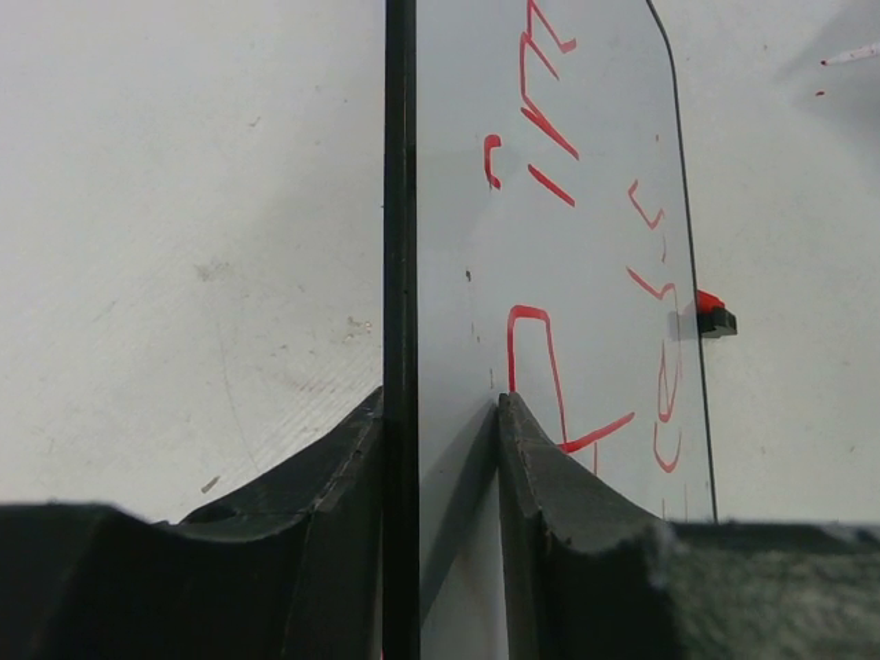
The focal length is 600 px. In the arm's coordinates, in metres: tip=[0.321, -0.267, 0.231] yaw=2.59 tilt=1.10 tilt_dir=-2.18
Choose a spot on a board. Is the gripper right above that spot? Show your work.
Board: pixel (554, 261)
Going straight down, the gripper lands at: (448, 405)
Gap right in the image ~ 0.036 m
Gap up in the image ~ 0.049 m
Image right, in the arm's axes = (cos(yaw), sin(yaw)) = (cos(2.59), sin(2.59)) = (-0.852, 0.524)
Image up, in the arm's axes = (-sin(yaw), cos(yaw)) = (-0.524, -0.852)
Move = gap right * image right + gap up * image up = 0.036 * (-0.852, 0.524) + 0.049 * (-0.524, -0.852) = (-0.056, -0.023) m
Target = tip + move = (0.321, -0.267) + (-0.056, -0.023) = (0.265, -0.290) m
Distance to move = sqrt((-0.056)**2 + (-0.023)**2) = 0.061 m
Lined up (within 0.02 m)? 0.061 >= 0.02, so no
